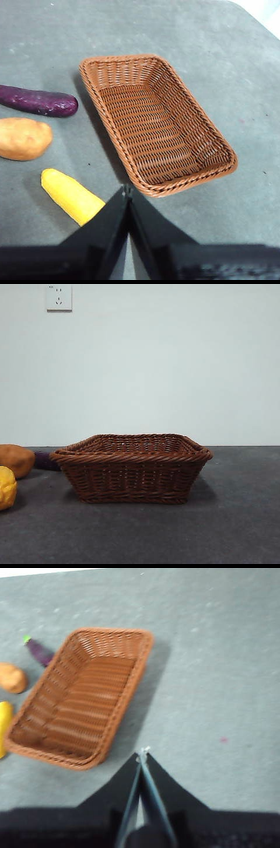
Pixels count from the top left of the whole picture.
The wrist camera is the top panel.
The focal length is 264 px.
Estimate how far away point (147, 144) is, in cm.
48.1
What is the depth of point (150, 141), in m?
0.484
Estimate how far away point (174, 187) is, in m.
0.372
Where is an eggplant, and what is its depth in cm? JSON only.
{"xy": [30, 101], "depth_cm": 43.6}
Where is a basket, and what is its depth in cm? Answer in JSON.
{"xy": [153, 127], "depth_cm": 51.0}
